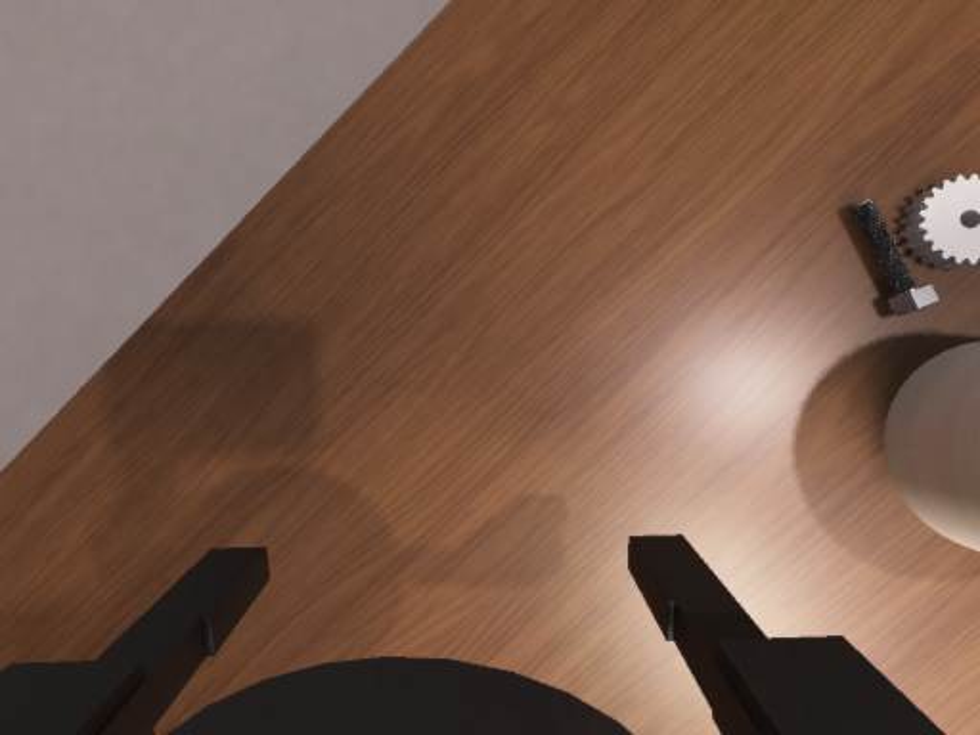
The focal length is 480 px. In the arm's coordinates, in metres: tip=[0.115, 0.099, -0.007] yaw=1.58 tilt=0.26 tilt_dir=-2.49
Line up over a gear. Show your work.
Gear: at (946, 224)
Spot straight below the gripper: (488, 496)
Error right in the image ≈ 0.170 m
Error up in the image ≈ 0.098 m
Image right, in the arm's axes = (cos(yaw), sin(yaw)) = (cos(1.58), sin(1.58)) = (-0.009, 1.000)
Image up, in the arm's axes = (-sin(yaw), cos(yaw)) = (-1.000, -0.009)
Move = error right * image right + error up * image up = 0.170 * (-0.009, 1.000) + 0.098 * (-1.000, -0.009) = (-0.100, 0.169) m
New position = tip + move = (0.115, 0.099) + (-0.100, 0.169) = (0.015, 0.268) m
Length of the move = sqrt((-0.100)^2 + 0.169^2) = 0.196 m
Lined up before the move (within 0.02 m)? 0.196 >= 0.02, so no
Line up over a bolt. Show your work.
Bolt: at (892, 263)
Spot straight below the gripper: (488, 496)
Error right in the image ≈ 0.153 m
Error up in the image ≈ 0.086 m
Image right, in the arm's axes = (cos(yaw), sin(yaw)) = (cos(1.58), sin(1.58)) = (-0.009, 1.000)
Image up, in the arm's axes = (-sin(yaw), cos(yaw)) = (-1.000, -0.009)
Move = error right * image right + error up * image up = 0.153 * (-0.009, 1.000) + 0.086 * (-1.000, -0.009) = (-0.087, 0.152) m
New position = tip + move = (0.115, 0.099) + (-0.087, 0.152) = (0.028, 0.251) m
Length of the move = sqrt((-0.087)^2 + 0.152^2) = 0.175 m
Lined up before the move (within 0.02 m)? 0.175 >= 0.02, so no
